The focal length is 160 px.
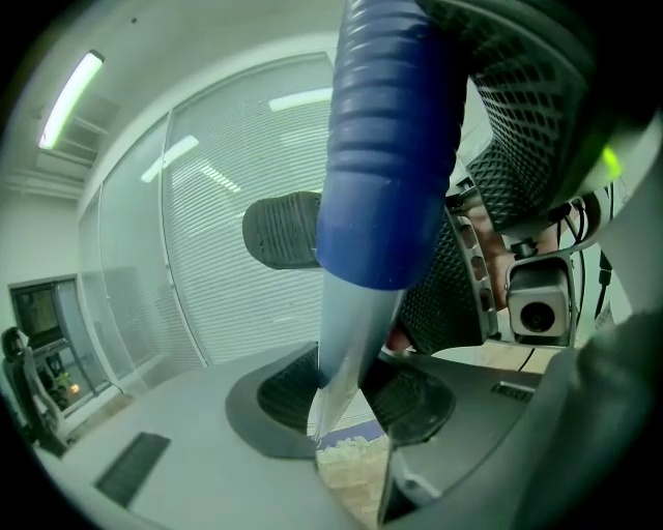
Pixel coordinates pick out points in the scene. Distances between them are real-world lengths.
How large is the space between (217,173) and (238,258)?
0.498 metres

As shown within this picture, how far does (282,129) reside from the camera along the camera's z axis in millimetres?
648

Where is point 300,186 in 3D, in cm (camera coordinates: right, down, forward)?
(-16.6, -36.6, 67.4)

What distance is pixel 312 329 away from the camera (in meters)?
0.686

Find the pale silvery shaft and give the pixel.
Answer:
(346, 332)

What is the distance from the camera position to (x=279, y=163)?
659 millimetres

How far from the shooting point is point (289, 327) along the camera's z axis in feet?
2.245

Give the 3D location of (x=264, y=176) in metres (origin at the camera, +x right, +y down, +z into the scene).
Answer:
(-0.348, -0.431, 0.660)

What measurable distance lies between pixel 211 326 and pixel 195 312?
0.409 feet

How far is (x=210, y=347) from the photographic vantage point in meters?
0.675

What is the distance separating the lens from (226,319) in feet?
2.187

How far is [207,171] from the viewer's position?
0.655 m

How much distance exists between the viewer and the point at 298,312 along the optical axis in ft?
2.228

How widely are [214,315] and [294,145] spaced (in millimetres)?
948

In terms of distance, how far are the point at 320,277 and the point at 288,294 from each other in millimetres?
162
